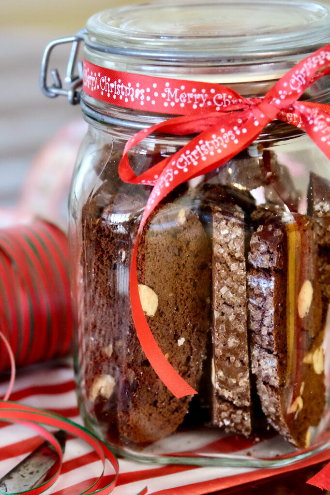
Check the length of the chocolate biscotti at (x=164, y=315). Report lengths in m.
The longest measurement of the chocolate biscotti at (x=164, y=315) is around 0.090 metres.
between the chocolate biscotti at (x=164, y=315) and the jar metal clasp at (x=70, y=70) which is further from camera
As for the chocolate biscotti at (x=164, y=315) and the jar metal clasp at (x=70, y=70), the farther away is the jar metal clasp.
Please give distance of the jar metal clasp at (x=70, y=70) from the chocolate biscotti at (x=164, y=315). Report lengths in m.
The segment joining the jar metal clasp at (x=70, y=70) and the chocolate biscotti at (x=164, y=315) has a length of 0.124 metres.
